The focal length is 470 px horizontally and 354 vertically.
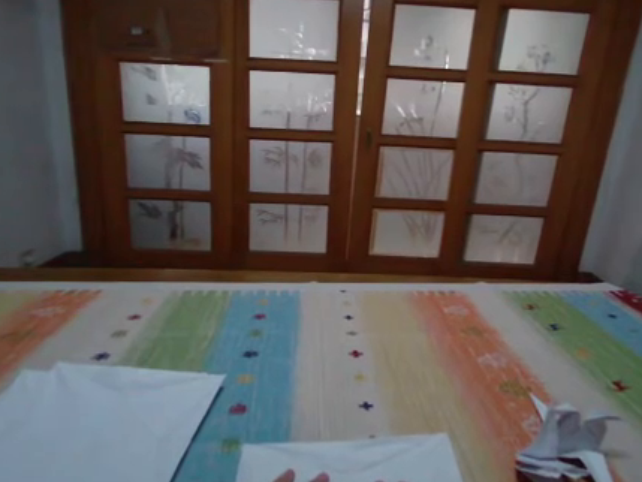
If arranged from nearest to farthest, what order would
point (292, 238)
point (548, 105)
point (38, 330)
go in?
point (38, 330) < point (548, 105) < point (292, 238)

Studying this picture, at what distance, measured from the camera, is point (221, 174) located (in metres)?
2.410

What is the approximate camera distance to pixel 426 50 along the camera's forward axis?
198.3 centimetres

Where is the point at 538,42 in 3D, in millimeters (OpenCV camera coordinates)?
(1022, -1237, 1966)

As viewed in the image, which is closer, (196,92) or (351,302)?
(351,302)

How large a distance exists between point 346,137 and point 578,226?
56.53 inches

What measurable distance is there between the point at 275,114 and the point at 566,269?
2019mm

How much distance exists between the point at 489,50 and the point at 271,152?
1242 mm

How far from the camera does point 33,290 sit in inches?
35.98

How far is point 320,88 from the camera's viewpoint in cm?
211.7

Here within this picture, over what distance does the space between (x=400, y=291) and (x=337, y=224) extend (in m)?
1.624

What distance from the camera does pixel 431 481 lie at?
1.558ft

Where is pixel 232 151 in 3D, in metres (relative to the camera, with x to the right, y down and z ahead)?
(-0.441, -0.601, 2.333)

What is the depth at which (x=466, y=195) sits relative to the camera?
7.887 feet

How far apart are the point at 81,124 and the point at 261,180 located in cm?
95.9

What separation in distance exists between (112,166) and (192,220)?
54.7 centimetres

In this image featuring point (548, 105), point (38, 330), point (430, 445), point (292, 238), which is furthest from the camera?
point (292, 238)

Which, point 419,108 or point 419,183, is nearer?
point 419,108

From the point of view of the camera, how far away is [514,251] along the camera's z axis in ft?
8.636

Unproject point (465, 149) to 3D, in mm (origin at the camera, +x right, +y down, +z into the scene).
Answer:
(741, -622, 2272)

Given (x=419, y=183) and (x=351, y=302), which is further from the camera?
(x=419, y=183)

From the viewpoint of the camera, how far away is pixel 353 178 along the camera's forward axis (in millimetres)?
2350

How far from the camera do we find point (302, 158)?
2.344 m
